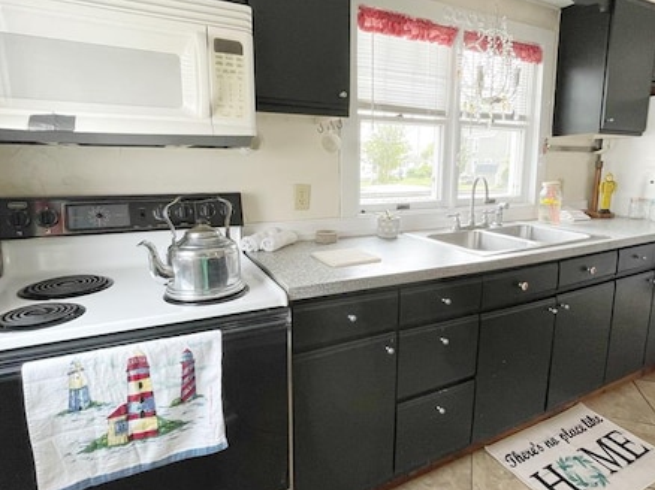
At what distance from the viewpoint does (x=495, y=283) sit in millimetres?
1590

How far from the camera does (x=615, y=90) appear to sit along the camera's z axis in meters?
2.26

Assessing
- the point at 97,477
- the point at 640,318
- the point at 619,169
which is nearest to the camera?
the point at 97,477

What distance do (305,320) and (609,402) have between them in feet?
6.67

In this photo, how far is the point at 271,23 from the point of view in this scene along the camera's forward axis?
4.42ft

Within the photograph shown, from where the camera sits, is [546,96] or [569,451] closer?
[569,451]

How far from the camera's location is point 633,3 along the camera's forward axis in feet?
7.15

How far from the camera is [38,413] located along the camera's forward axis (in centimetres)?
92

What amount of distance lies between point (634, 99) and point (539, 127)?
0.57 meters

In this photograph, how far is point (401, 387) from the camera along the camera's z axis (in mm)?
1482

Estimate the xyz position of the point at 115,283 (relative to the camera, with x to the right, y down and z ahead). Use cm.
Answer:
(-68, 12, 131)

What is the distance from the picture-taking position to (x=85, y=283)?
1.29 metres

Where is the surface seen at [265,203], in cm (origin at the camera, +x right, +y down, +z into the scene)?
(-28, -19, 181)

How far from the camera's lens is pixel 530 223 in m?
2.41

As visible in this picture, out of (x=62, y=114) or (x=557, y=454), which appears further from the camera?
(x=557, y=454)

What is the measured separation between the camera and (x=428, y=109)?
2.19 m

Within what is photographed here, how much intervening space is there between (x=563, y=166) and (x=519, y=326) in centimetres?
156

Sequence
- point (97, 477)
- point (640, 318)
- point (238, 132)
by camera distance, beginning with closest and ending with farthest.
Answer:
point (97, 477) → point (238, 132) → point (640, 318)

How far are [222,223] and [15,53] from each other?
31.7 inches

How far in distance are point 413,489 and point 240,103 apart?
65.6 inches

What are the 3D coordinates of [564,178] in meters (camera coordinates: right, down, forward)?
(1.69, -0.48, 2.69)

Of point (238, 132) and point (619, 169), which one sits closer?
point (238, 132)

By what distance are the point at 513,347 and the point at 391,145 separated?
119 cm
